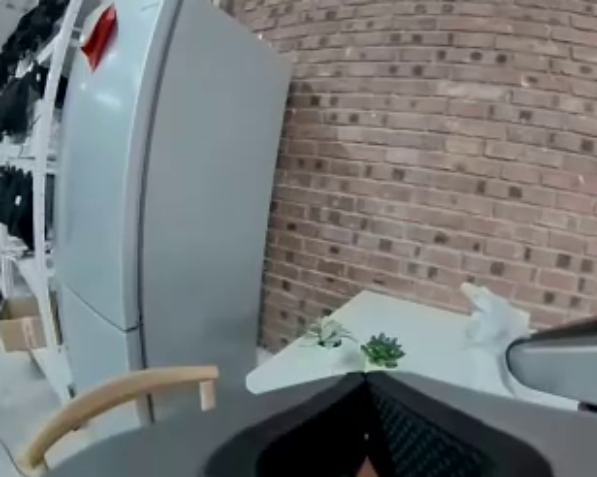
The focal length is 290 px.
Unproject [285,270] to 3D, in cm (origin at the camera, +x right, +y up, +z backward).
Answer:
(-5.1, -12.6, -115.7)

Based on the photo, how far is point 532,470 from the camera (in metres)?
0.036

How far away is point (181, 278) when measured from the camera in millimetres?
804

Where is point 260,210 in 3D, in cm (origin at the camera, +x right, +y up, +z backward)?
(-13.5, 9.9, -104.4)

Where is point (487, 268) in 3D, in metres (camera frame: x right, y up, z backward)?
(0.568, -0.097, -0.767)

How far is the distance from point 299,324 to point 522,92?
1.141m

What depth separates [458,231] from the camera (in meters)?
0.806

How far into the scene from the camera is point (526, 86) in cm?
64.9

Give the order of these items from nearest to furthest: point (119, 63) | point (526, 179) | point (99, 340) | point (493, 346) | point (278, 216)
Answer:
point (493, 346)
point (119, 63)
point (526, 179)
point (99, 340)
point (278, 216)

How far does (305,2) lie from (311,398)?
54.56 inches

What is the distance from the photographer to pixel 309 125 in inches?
41.36

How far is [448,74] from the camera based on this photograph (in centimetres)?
77.1

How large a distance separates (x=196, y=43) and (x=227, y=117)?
21.7 centimetres

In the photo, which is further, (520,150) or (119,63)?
(520,150)

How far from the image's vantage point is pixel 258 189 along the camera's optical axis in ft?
3.310

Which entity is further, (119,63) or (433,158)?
(433,158)

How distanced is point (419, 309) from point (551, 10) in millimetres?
1083

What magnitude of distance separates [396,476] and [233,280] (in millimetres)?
952

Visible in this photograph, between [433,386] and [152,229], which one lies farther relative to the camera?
[152,229]

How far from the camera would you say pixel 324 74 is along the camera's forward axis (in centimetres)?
100.0

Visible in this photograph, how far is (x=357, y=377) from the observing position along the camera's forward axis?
10.4cm

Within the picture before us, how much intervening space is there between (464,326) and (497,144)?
56.2cm

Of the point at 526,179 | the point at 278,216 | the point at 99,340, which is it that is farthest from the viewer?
the point at 278,216
